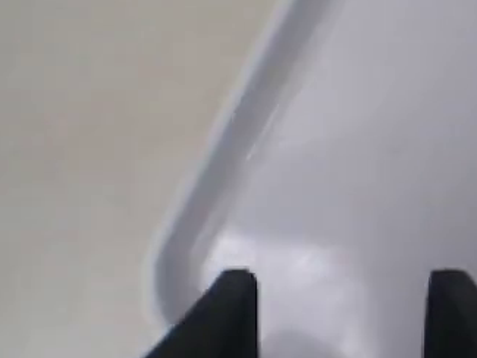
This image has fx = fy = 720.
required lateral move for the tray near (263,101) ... Left
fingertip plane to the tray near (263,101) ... 14.6 cm
